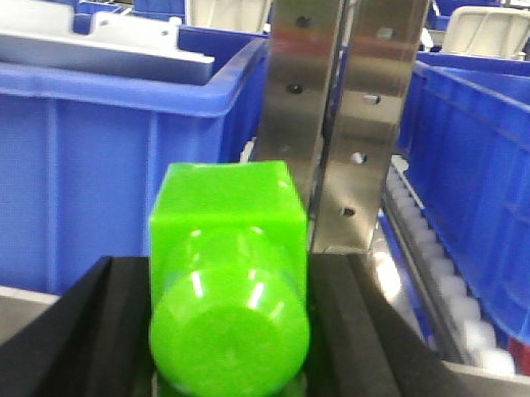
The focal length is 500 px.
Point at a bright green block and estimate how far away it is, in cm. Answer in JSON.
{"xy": [230, 325], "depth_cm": 8.3}
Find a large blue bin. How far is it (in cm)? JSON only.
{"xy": [482, 172], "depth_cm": 46.0}
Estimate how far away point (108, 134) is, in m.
0.304
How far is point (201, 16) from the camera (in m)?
2.392
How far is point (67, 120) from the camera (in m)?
0.303
